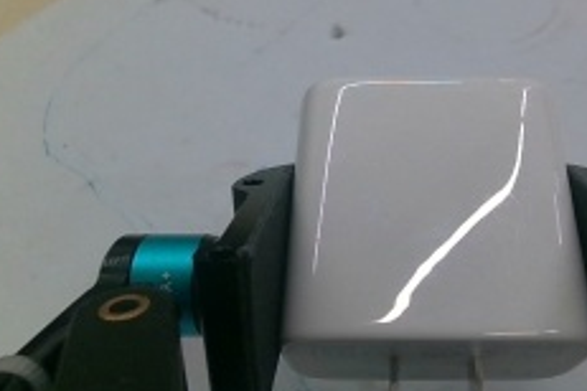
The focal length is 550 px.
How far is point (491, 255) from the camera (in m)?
0.09
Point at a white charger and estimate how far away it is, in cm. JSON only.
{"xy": [435, 293], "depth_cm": 8.6}
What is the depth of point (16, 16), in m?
0.21
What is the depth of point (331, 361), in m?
0.09
